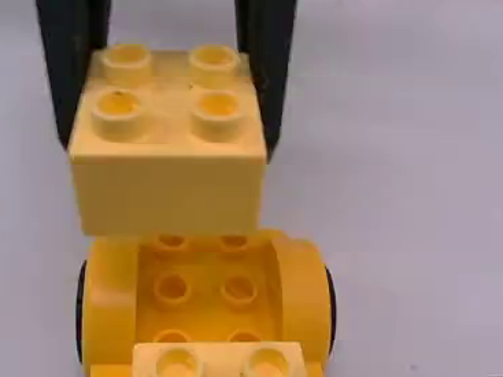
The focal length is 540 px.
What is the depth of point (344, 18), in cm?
29.8
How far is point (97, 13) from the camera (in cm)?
11.8
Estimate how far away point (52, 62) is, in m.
0.099
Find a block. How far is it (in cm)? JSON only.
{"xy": [166, 150], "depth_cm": 8.7}
